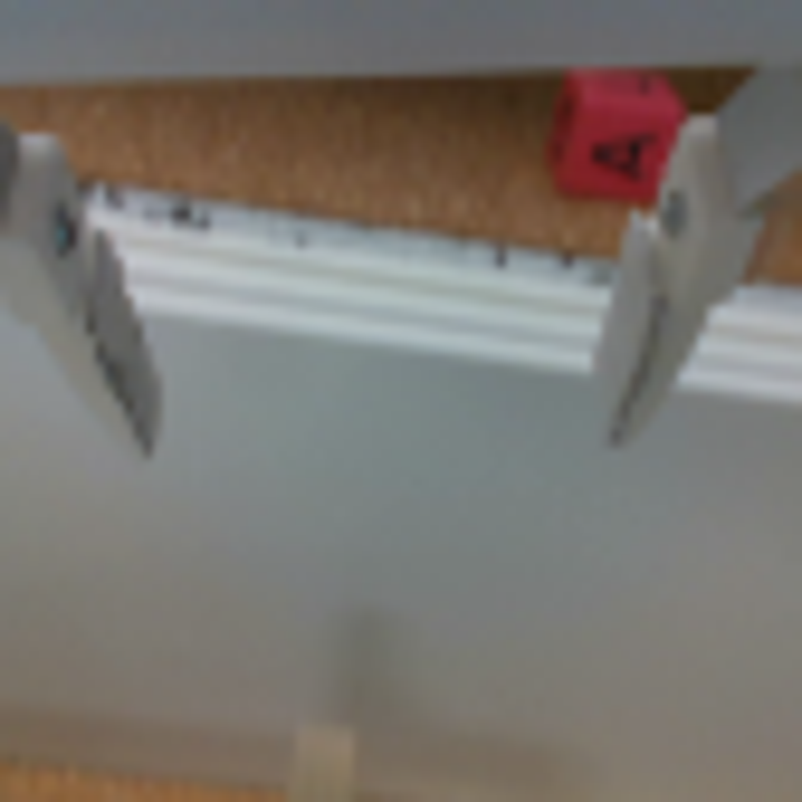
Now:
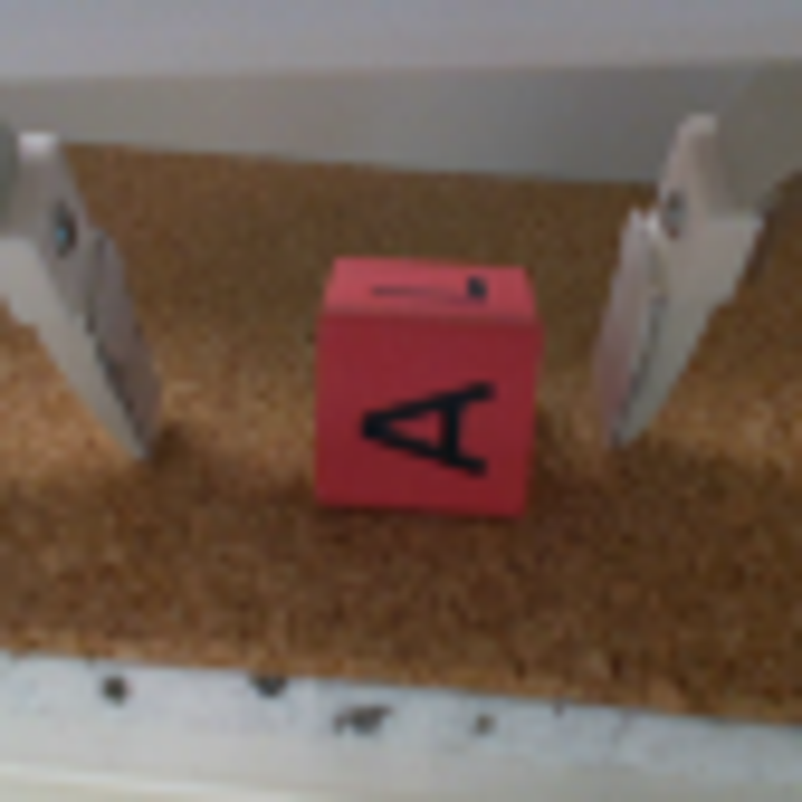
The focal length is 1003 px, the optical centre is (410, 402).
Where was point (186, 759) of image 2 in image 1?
[537, 295]
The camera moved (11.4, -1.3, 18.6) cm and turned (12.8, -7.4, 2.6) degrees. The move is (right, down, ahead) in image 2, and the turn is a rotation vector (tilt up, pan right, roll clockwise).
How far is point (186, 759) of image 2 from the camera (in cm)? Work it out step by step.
Same point in image 1: (537, 295)
Lens distortion: small
Without the rotation = (537, 295) rotated by (-12.8, 7.4, -2.6) degrees = (672, 512)
Shift in x = 672 − 186 = 486 px
Pixels from centre = 672 − 410 = 262 px
Depth = (focal length × move right − pixels from centre × move ahead) / shift = (1003 × 11.4 − 262 × 18.6) / 486 = (11434.2 − 4873.2) / 486 = 6561 / 486 = 13.5 cm
